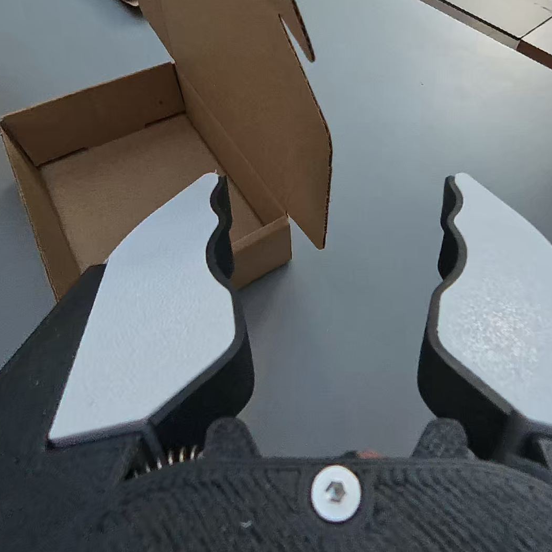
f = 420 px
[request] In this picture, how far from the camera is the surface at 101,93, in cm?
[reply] 26.5 cm
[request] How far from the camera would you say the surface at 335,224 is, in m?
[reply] 0.253 m
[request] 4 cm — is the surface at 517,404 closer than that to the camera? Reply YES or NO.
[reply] NO
